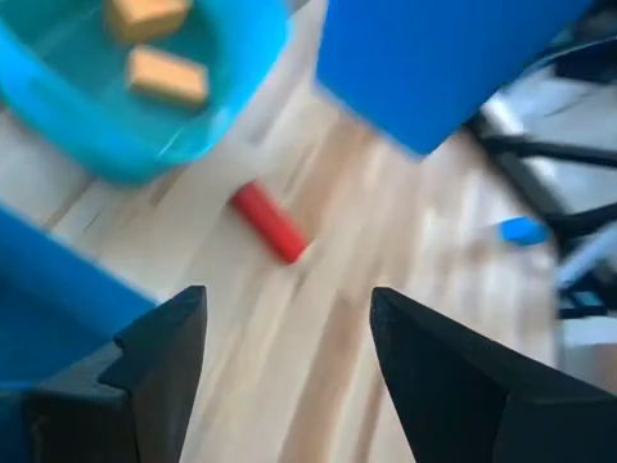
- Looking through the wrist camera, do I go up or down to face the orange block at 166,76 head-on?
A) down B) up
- B)
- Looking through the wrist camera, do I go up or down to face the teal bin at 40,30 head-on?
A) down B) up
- B)
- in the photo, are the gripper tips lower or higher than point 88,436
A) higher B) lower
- A)
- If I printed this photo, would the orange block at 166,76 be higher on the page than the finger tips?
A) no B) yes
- B)
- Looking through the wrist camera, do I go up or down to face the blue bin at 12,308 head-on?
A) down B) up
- A)
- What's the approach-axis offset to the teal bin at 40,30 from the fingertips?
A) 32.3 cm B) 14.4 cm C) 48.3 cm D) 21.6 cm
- D)
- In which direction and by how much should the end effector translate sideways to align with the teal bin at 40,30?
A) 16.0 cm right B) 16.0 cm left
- B)
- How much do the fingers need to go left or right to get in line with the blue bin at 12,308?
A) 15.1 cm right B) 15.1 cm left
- B)
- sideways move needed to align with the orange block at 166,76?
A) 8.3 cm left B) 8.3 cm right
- A)
